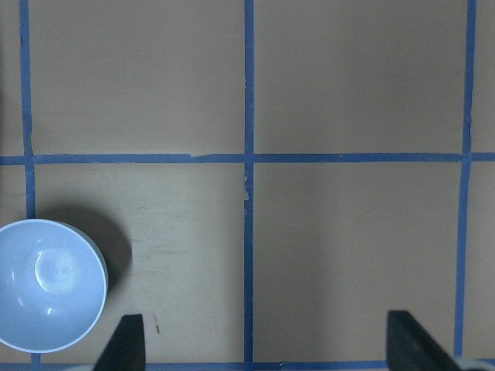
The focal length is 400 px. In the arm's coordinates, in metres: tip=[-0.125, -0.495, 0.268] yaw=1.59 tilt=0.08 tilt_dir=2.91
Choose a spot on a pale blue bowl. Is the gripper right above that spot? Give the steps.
Pale blue bowl: pixel (37, 282)
Spot straight below the gripper: (240, 220)
Gap right in the image ≈ -0.225 m
Gap up in the image ≈ -0.063 m
Image right, in the arm's axes = (cos(yaw), sin(yaw)) = (cos(1.59), sin(1.59)) = (-0.019, 1.000)
Image up, in the arm's axes = (-sin(yaw), cos(yaw)) = (-1.000, -0.019)
Move = gap right × image right + gap up × image up = -0.225 × (-0.019, 1.000) + (-0.063) × (-1.000, -0.019) = (0.067, -0.224) m
New position = tip + move = (-0.125, -0.495) + (0.067, -0.224) = (-0.058, -0.719) m
Distance to move = √(0.067² + (-0.224)²) = 0.234 m
Lined up (within 0.02 m)? 0.234 ≥ 0.02, so no
